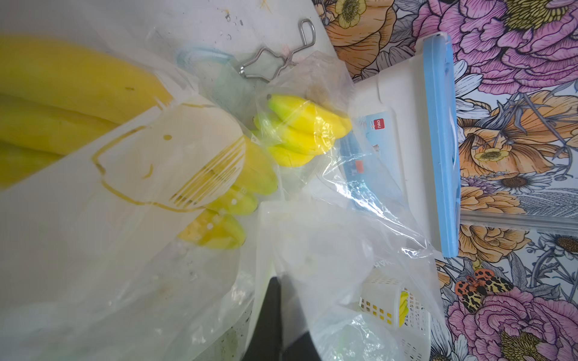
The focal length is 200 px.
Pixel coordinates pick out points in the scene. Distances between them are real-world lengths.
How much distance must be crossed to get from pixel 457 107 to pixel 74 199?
67.3 centimetres

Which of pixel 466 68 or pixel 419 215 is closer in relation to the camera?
pixel 419 215

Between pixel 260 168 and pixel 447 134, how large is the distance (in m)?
0.273

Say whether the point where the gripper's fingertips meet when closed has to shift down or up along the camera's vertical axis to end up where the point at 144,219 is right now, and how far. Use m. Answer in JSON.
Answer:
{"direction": "up", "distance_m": 0.030}

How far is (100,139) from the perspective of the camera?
0.079m

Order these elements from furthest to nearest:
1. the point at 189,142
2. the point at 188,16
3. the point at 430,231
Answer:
the point at 430,231 > the point at 188,16 > the point at 189,142

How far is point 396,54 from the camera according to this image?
1.421 feet

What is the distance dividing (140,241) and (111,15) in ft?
0.567

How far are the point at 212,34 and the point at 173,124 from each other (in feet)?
0.542

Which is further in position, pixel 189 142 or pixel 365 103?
pixel 365 103

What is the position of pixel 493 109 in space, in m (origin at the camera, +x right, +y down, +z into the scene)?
(0.484, -0.141, 0.464)

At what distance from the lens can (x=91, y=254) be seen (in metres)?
0.089

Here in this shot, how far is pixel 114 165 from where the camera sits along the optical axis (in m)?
0.087

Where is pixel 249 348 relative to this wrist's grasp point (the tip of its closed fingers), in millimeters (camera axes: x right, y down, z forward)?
(-10, -3, -36)

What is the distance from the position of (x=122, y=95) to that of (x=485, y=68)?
1.960 ft

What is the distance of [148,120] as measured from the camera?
98 mm

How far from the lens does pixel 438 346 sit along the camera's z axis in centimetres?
69.1

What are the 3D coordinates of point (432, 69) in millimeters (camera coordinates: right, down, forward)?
(182, -119, 246)

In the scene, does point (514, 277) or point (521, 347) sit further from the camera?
point (514, 277)

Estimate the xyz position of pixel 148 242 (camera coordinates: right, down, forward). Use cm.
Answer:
(-6.8, 3.2, 10.3)

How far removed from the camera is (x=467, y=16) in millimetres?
352

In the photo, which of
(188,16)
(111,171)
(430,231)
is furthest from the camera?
(430,231)

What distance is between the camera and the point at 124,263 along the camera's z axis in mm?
99

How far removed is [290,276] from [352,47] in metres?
0.493

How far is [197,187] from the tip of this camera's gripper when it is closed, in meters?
0.066

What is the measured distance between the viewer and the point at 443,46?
24.9 cm

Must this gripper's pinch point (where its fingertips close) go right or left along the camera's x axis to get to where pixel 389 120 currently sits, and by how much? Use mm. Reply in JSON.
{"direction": "right", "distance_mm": 165}
